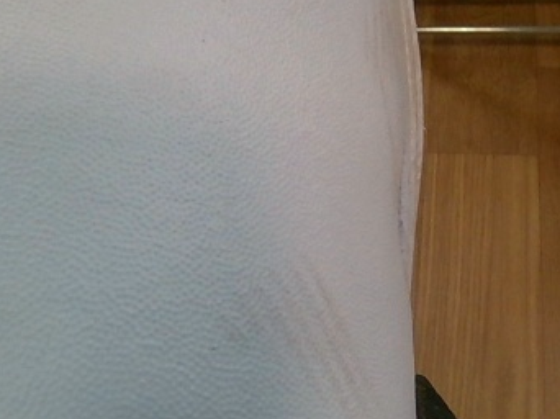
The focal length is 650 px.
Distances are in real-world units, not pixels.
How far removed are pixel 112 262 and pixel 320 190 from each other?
0.076 feet

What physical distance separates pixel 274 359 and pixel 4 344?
25 mm

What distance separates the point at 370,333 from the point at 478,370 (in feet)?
1.320

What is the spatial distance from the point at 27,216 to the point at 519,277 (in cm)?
45.8

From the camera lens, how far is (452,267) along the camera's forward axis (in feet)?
1.594

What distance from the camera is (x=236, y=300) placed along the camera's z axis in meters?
0.064

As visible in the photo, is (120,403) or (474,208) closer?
(120,403)

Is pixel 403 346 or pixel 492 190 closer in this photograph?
pixel 403 346

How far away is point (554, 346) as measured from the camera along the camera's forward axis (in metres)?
0.439

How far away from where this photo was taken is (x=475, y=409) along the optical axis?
16.78 inches

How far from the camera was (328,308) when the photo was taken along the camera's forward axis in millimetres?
68

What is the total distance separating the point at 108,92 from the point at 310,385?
0.036m

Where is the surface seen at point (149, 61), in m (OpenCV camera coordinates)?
(-0.013, -0.015, 0.070)

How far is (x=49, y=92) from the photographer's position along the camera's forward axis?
0.067 meters

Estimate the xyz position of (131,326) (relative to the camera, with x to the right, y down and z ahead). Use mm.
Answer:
(-14, 11, 62)

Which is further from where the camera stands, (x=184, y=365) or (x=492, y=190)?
(x=492, y=190)

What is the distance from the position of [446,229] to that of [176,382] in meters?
0.464

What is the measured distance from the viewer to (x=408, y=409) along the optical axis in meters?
0.077

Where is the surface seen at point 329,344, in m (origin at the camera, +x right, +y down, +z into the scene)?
(0.005, 0.014, 0.067)

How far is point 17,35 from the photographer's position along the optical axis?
69 mm

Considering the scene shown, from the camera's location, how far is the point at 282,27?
0.257 feet
